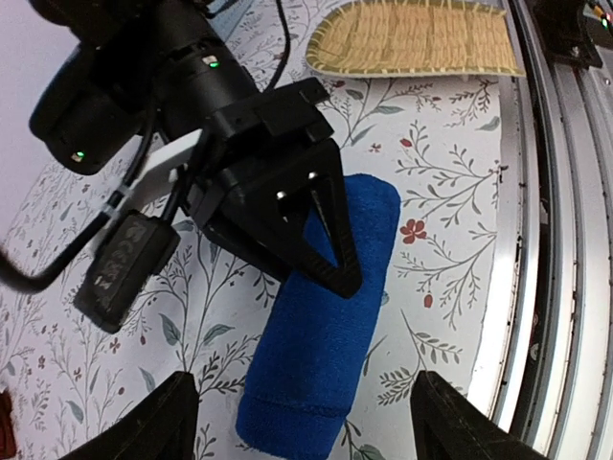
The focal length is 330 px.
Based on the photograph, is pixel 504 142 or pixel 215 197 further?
pixel 504 142

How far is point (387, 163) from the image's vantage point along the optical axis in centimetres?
24.3

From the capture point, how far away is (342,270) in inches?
6.32

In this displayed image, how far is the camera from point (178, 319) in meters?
0.234

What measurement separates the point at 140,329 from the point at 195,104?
19.3cm

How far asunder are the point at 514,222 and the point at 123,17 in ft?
0.886

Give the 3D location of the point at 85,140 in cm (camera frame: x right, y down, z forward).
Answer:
(-13.2, -5.1, 16.3)

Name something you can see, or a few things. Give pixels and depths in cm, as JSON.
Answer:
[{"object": "blue towel", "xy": [326, 346], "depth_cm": 14.5}]

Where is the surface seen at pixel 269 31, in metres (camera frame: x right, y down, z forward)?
(-0.050, -0.285, 0.421)

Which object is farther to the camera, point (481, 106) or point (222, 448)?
point (481, 106)

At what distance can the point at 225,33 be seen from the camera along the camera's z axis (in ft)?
1.464

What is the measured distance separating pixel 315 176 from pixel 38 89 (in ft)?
2.037

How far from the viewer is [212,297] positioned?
0.767 feet

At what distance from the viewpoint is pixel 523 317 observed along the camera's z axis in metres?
0.174

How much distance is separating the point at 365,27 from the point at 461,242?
275 mm

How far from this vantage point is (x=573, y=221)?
0.566 feet

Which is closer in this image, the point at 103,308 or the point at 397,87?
the point at 103,308

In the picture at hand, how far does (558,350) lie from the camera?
142mm
